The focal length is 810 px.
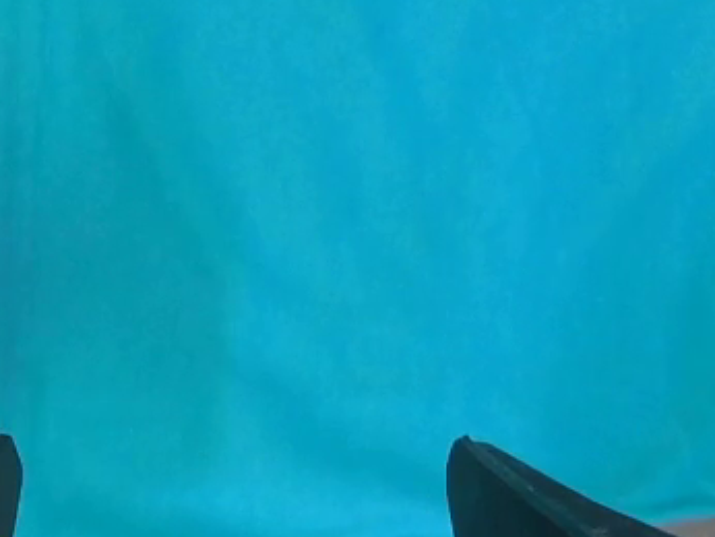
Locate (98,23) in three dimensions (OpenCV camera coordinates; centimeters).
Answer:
(-7.2, -6.8, 22.6)

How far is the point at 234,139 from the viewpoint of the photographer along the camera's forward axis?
24.7 centimetres

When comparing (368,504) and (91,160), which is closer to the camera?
(91,160)

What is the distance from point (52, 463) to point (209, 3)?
14.2 centimetres

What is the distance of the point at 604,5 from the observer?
31.2cm

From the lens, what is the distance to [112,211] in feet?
0.76

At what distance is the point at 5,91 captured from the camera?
0.21 meters

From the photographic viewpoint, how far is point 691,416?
0.35 meters

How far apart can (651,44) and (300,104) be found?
0.475 ft

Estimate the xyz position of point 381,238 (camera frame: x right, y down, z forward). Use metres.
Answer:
(0.007, -0.009, 0.274)

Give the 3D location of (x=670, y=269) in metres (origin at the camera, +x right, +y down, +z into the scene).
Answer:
(0.121, 0.001, 0.337)

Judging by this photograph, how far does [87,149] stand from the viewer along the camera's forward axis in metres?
0.23

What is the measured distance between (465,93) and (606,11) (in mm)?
67

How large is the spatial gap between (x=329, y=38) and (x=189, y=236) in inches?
2.99

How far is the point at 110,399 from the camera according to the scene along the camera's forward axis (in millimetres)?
232

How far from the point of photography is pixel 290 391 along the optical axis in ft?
0.85

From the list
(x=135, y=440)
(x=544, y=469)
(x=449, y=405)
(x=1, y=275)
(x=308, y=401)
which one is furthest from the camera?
(x=544, y=469)

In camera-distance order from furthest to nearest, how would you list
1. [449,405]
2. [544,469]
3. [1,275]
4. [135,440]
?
[544,469] > [449,405] > [135,440] > [1,275]

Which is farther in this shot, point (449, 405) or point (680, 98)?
point (680, 98)

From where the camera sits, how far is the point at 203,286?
24.5 centimetres

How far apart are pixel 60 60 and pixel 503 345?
6.99 inches

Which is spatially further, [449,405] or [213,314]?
[449,405]

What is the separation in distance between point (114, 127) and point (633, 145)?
0.20 m
